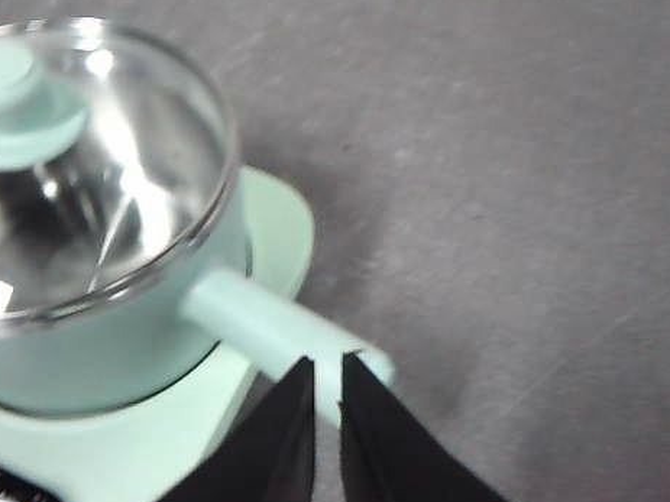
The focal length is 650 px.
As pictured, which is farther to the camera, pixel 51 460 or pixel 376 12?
pixel 376 12

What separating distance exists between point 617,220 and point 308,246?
0.216 metres

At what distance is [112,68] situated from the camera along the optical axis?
0.287 meters

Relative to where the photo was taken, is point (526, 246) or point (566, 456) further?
point (526, 246)

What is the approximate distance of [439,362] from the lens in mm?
369

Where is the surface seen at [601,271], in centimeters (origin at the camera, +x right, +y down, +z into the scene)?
(16.4, 1.2, 40.8)

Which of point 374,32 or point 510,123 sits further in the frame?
point 374,32

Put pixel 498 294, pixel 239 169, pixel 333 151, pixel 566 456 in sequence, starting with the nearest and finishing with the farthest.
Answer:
1. pixel 239 169
2. pixel 566 456
3. pixel 498 294
4. pixel 333 151

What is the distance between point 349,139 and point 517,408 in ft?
0.705

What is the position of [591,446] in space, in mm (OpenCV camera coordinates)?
(132, 101, 346)

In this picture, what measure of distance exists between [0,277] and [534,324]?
286 millimetres

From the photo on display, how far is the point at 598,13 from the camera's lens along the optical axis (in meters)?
0.558

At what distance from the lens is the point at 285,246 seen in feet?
1.135

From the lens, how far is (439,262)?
1.337 feet

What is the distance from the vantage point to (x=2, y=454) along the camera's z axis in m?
0.278

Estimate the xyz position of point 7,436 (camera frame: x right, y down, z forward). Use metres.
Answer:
(-0.140, 0.079, 0.282)

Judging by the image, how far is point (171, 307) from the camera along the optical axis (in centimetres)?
25.0

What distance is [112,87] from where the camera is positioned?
288 mm

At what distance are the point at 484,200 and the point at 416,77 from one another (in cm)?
12.7

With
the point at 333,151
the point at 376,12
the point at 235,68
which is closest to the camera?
the point at 333,151

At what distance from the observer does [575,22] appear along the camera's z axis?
1.804 ft

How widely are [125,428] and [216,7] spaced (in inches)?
15.12

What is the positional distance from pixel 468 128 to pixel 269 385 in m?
0.240
